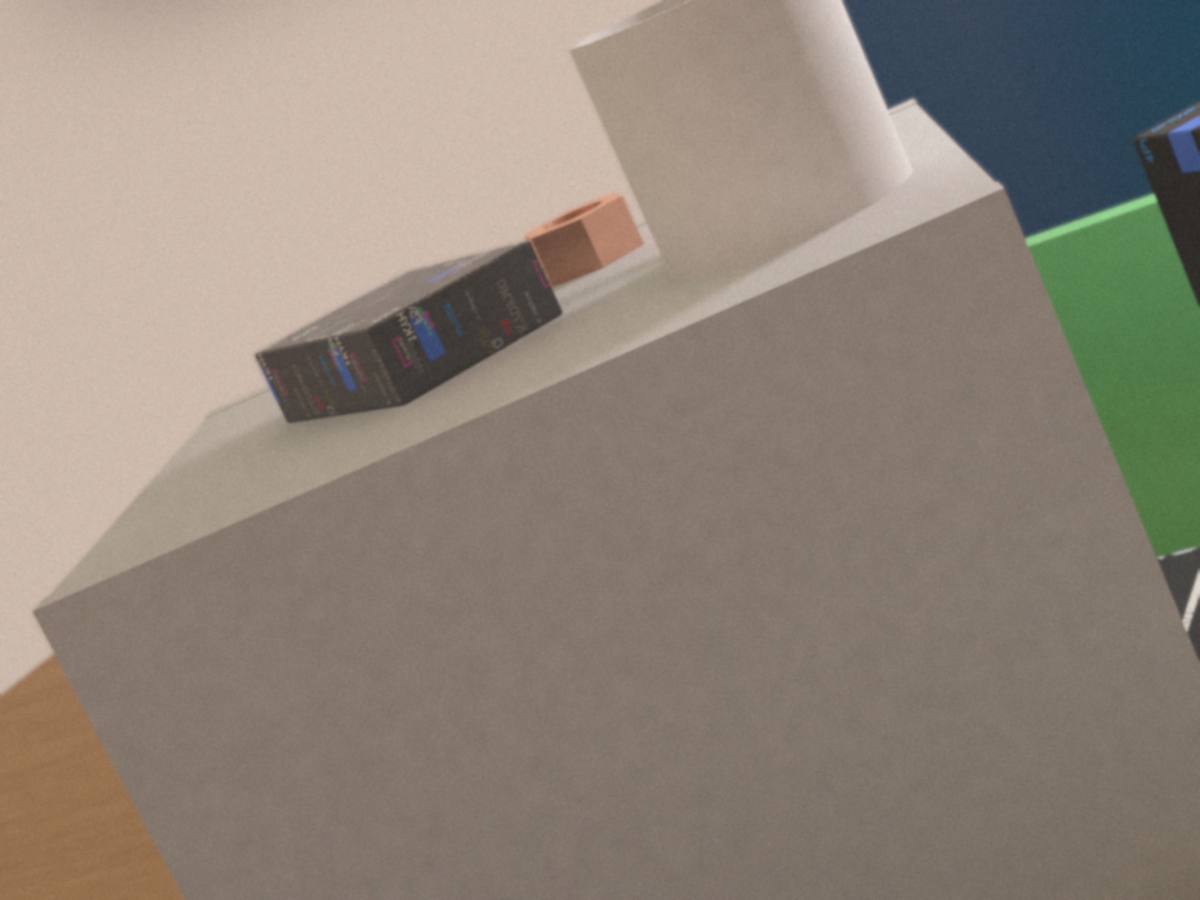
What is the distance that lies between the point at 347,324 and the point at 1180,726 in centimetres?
30.6

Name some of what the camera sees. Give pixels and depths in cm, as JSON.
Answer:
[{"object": "nut", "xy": [585, 239], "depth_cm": 85.1}, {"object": "box", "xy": [409, 334], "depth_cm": 75.7}]

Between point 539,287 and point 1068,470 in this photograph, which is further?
point 539,287

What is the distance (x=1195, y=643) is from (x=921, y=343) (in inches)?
12.33

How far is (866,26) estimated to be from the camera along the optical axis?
194.6 cm

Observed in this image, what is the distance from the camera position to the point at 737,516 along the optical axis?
2.231 feet

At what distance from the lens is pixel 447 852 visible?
710 mm

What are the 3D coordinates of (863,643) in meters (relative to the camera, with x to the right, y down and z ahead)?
(0.080, 0.059, 0.688)

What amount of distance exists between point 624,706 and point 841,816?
0.076 m

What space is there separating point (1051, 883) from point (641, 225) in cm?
33.3

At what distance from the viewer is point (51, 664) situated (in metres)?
6.272

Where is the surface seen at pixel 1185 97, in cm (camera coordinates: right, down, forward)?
(48.1, -29.0, 187.0)

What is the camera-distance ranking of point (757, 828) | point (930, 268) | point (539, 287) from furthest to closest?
1. point (539, 287)
2. point (757, 828)
3. point (930, 268)

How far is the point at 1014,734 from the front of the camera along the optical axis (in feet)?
2.276

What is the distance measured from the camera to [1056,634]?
685 millimetres

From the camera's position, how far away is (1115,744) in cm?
69.3

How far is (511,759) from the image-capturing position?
2.302 ft

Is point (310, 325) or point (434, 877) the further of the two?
point (310, 325)
